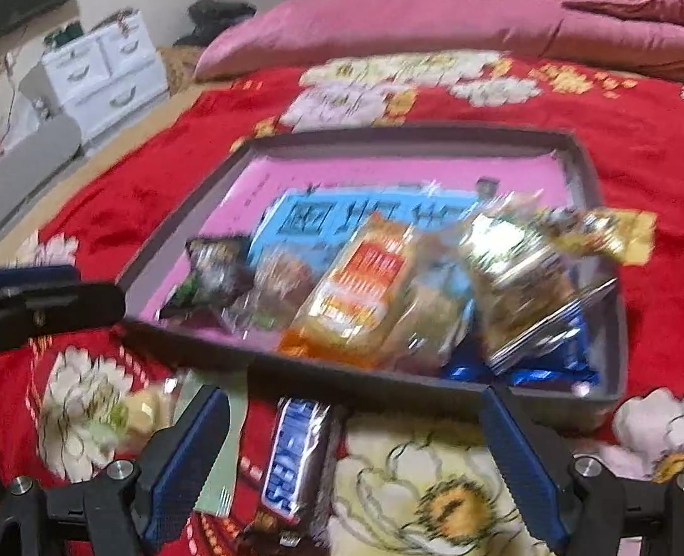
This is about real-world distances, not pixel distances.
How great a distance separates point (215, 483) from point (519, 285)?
164mm

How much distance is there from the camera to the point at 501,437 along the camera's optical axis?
3.60 inches

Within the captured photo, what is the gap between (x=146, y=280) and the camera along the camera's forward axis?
0.263 m

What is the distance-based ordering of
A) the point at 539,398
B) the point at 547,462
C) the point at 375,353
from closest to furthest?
the point at 547,462 < the point at 539,398 < the point at 375,353

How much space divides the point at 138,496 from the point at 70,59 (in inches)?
64.76

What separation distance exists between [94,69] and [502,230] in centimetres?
166.0

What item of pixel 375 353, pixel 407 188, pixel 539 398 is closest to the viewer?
pixel 539 398

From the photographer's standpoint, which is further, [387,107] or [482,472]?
[387,107]

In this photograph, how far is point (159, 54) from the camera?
4.524 feet

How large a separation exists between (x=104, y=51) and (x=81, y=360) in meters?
1.557

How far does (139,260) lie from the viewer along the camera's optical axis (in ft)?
0.849

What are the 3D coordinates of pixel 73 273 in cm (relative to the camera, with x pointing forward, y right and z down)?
(17.8, -15.1, -0.4)

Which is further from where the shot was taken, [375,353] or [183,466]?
[375,353]

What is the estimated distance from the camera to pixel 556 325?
0.140 meters

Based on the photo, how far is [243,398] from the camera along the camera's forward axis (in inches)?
7.39

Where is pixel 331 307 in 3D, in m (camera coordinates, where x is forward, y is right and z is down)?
(0.179, -0.005, 0.014)

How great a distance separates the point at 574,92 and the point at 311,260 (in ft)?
1.237

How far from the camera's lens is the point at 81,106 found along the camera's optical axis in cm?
112.4

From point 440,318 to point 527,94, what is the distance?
31.0cm

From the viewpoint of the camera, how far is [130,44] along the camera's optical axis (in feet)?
4.065

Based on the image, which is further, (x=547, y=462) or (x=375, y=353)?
(x=375, y=353)

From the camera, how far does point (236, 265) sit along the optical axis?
0.214 meters

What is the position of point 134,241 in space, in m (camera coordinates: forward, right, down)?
(0.349, -0.210, -0.037)
